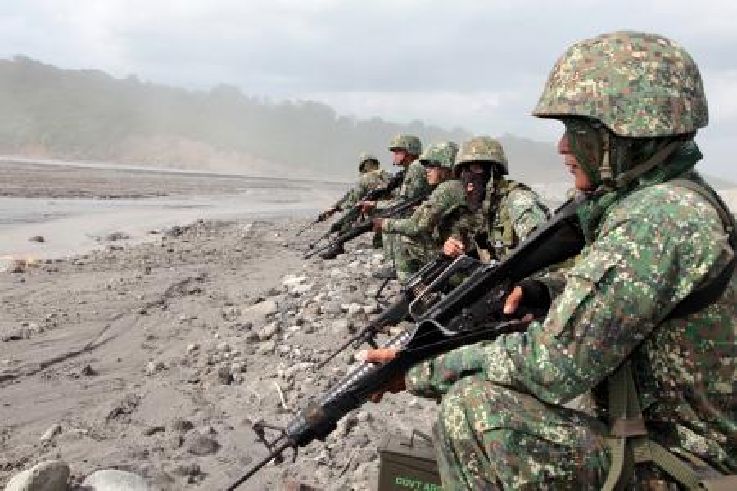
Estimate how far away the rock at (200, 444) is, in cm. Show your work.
Edge pixels: (185, 442), (219, 447)
Physical size ≈ 21.9 cm
Size in pixels = √((219 - 185)² + (447 - 442)²) = 34 px
Focal length ≈ 800 px
Depth = focal length × physical size / size in pixels = 800 × 21.9 / 34 = 515.3 cm
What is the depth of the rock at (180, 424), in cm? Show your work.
Edge pixels: (170, 422), (193, 427)
Physical size ≈ 16.3 cm
Size in pixels = √((193 - 170)² + (427 - 422)²) = 24 px
Depth = focal length × physical size / size in pixels = 800 × 16.3 / 24 = 543.3 cm
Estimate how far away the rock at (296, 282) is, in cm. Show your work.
Edge pixels: (282, 281), (307, 281)
Physical size ≈ 31.4 cm
Size in pixels = 307 - 282 = 25 px
Depth = focal length × physical size / size in pixels = 800 × 31.4 / 25 = 1004.8 cm
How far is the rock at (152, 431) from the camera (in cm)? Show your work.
Edge pixels: (142, 433), (165, 427)
Physical size ≈ 15.8 cm
Size in pixels = √((165 - 142)² + (433 - 427)²) = 24 px
Depth = focal length × physical size / size in pixels = 800 × 15.8 / 24 = 526.7 cm
